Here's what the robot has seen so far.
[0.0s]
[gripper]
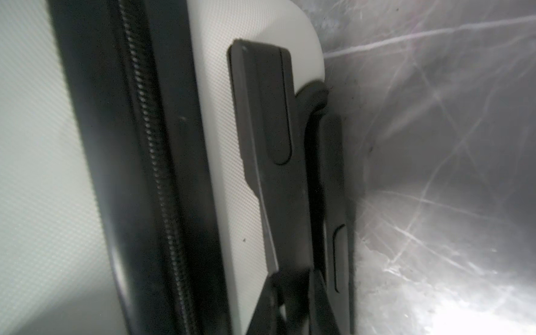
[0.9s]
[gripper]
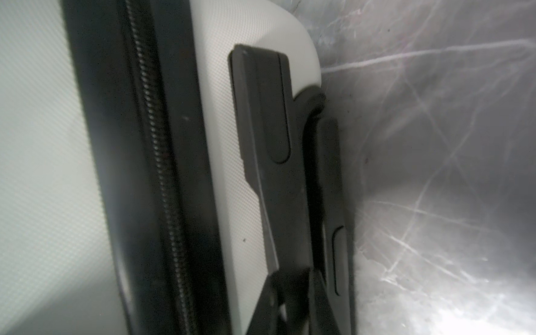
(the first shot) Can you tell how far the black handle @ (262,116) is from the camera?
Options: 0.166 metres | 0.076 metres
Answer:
0.076 metres
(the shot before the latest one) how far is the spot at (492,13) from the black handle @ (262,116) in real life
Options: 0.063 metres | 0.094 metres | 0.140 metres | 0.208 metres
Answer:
0.094 metres
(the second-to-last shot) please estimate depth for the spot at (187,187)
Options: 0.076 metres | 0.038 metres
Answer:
0.076 metres
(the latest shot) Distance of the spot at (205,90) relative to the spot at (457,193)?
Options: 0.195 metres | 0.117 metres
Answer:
0.117 metres
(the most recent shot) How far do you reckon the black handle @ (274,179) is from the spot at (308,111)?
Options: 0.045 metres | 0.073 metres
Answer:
0.045 metres
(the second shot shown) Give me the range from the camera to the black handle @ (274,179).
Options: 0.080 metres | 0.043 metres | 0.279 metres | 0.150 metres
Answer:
0.080 metres
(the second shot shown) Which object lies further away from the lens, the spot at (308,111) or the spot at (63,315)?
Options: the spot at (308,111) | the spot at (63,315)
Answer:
the spot at (308,111)
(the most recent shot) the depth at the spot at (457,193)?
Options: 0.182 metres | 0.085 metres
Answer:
0.085 metres
